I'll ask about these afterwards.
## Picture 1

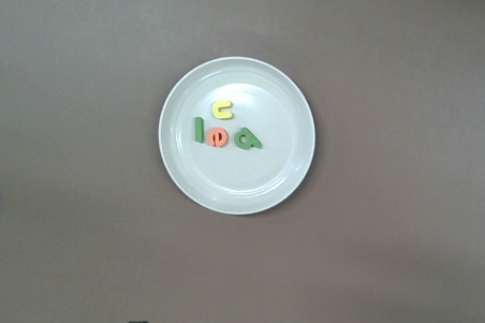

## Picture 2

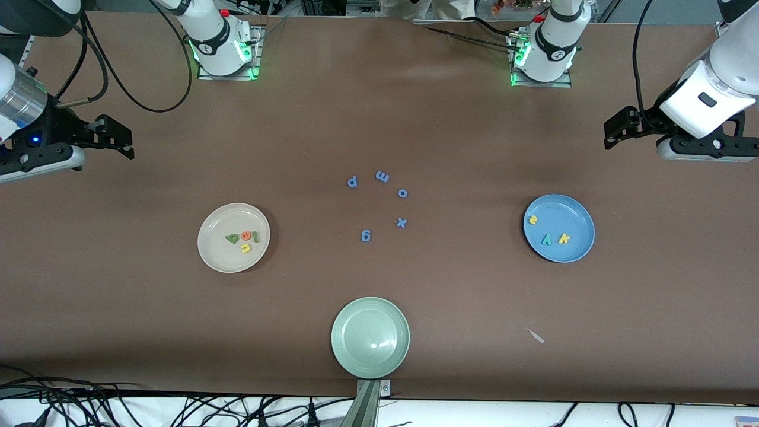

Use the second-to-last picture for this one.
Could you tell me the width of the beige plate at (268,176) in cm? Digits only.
20.1
